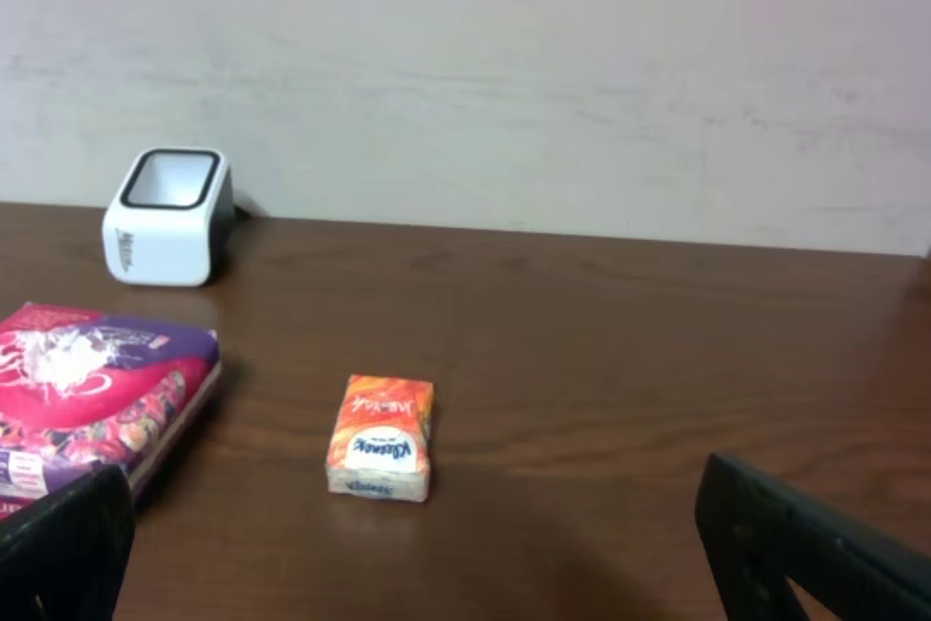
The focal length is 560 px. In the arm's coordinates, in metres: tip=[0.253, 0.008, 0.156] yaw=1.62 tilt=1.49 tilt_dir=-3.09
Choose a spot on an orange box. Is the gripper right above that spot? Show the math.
Orange box: at (378, 457)
Going straight down, the gripper lands: below the image
Offset right in the image ≈ -0.012 m
Offset up in the image ≈ 0.148 m
Image right, in the arm's axes = (cos(yaw), sin(yaw)) = (cos(1.62), sin(1.62)) = (-0.049, 0.999)
Image up, in the arm's axes = (-sin(yaw), cos(yaw)) = (-0.999, -0.049)
Move = offset right * image right + offset up * image up = -0.012 * (-0.049, 0.999) + 0.148 * (-0.999, -0.049) = (-0.147, -0.019) m
Goal = tip + move = (0.253, 0.008) + (-0.147, -0.019) = (0.106, -0.011) m
Distance to move = sqrt((-0.147)^2 + (-0.019)^2) = 0.148 m
Lined up (within 0.02 m)? 0.148 >= 0.02, so no
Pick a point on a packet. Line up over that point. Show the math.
Packet: at (71, 394)
Going straight down, the gripper lands: below the image
Offset right in the image ≈ -0.165 m
Offset up in the image ≈ 0.153 m
Image right, in the arm's axes = (cos(yaw), sin(yaw)) = (cos(1.62), sin(1.62)) = (-0.049, 0.999)
Image up, in the arm's axes = (-sin(yaw), cos(yaw)) = (-0.999, -0.049)
Move = offset right * image right + offset up * image up = -0.165 * (-0.049, 0.999) + 0.153 * (-0.999, -0.049) = (-0.145, -0.172) m
Goal = tip + move = (0.253, 0.008) + (-0.145, -0.172) = (0.108, -0.164) m
Distance to move = sqrt((-0.145)^2 + (-0.172)^2) = 0.225 m
Lined up to begin with (within 0.02 m)? 0.225 >= 0.02, so no
